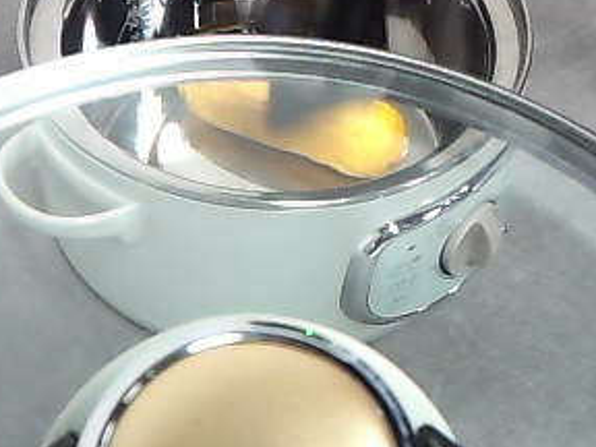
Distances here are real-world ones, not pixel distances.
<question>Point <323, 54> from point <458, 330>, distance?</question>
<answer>Somewhere around 32.9 cm.</answer>
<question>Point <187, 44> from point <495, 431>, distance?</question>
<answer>Somewhere around 32.5 cm.</answer>
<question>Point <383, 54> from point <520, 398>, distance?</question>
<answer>Somewhere around 32.1 cm.</answer>
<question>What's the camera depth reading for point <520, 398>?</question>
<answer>The depth is 48.2 cm.</answer>
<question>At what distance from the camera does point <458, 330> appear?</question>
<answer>Looks like 50.8 cm.</answer>
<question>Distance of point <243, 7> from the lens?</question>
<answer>It's 54.2 cm away.</answer>
